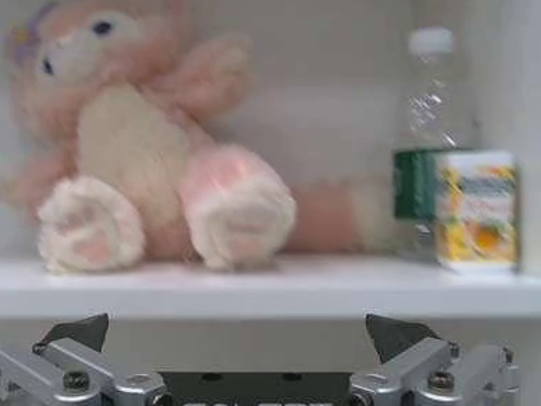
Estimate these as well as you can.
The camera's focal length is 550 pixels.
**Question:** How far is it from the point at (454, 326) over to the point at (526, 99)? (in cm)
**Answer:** 20.5 centimeters.

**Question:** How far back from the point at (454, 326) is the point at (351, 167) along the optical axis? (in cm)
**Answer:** 7.7 centimeters.

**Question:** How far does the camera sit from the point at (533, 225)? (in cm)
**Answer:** 36.2 centimeters.

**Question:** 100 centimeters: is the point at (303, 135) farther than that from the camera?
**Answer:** No.

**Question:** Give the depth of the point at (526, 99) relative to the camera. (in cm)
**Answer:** 36.8 centimeters.

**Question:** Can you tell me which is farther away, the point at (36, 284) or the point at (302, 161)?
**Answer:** The point at (302, 161).

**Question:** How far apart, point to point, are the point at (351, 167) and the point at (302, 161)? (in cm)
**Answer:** 4.9 centimeters.

